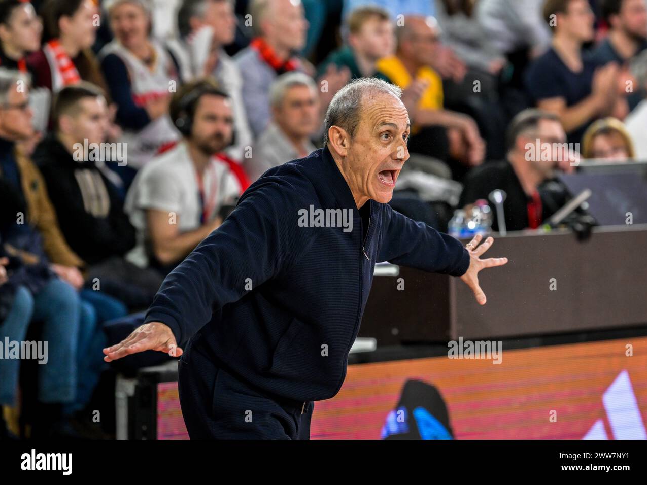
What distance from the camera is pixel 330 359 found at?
5449mm

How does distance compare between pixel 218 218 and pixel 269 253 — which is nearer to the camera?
pixel 269 253

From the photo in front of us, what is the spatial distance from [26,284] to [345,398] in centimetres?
188

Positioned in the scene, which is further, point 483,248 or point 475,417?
point 475,417

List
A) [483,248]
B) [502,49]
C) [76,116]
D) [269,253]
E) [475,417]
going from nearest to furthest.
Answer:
1. [269,253]
2. [483,248]
3. [475,417]
4. [76,116]
5. [502,49]

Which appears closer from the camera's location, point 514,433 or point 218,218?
point 514,433

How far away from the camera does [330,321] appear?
5.39 m

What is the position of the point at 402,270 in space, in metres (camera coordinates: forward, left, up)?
(8.05, -0.30, -0.11)

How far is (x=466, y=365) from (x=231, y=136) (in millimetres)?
2999

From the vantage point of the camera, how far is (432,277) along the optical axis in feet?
26.2

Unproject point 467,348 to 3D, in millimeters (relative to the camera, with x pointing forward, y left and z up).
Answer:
(8281, -569, -419)

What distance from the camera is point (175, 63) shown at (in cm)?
1192

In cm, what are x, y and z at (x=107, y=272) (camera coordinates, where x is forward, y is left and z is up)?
(995, 103, -14)

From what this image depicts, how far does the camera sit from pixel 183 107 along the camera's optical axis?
10524mm

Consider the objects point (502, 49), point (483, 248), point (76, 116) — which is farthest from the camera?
point (502, 49)

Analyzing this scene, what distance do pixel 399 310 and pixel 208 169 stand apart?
2.57 meters

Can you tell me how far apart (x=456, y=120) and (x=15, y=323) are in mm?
4736

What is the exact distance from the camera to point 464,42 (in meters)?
15.1

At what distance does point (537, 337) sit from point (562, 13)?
6192 mm

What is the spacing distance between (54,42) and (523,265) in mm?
3825

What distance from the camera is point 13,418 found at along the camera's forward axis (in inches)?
353

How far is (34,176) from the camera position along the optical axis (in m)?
9.85

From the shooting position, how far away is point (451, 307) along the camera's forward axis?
812 cm
